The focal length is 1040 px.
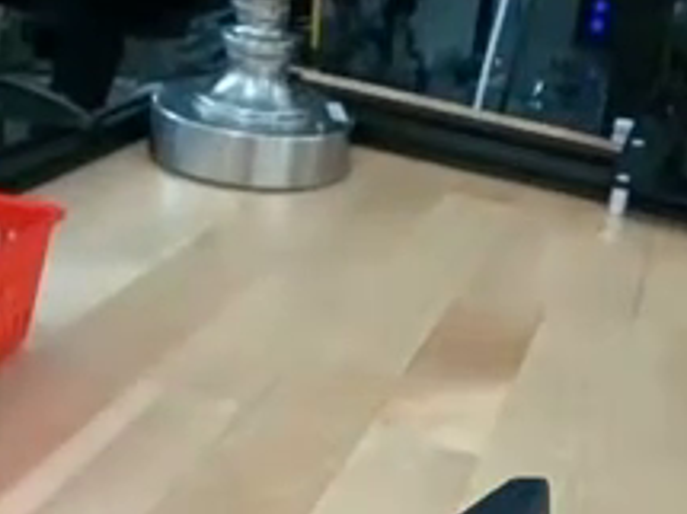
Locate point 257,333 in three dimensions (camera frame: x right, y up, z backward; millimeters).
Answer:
(-37, -36, -499)

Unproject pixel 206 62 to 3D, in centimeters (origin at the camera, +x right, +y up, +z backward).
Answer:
(-8.5, 12.8, -74.2)

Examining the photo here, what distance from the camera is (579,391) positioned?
0.473 metres

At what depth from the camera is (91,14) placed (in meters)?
2.531

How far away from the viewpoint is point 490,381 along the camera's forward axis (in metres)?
0.476

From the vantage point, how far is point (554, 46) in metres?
1.181

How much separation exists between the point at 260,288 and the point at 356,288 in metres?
0.049

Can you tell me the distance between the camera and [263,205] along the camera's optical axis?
25.66 inches

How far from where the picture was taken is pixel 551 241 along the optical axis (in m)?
0.658

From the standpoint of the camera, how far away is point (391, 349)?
0.498 metres

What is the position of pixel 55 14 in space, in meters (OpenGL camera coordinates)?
(-0.617, 0.538, -2.602)

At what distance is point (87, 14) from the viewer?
2.538 meters

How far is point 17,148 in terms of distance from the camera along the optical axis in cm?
63.8

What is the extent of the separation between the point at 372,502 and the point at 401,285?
0.660 ft

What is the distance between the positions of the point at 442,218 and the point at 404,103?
0.204 m

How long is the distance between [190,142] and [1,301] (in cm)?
26.4

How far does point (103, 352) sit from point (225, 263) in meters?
0.114

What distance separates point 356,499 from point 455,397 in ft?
0.305
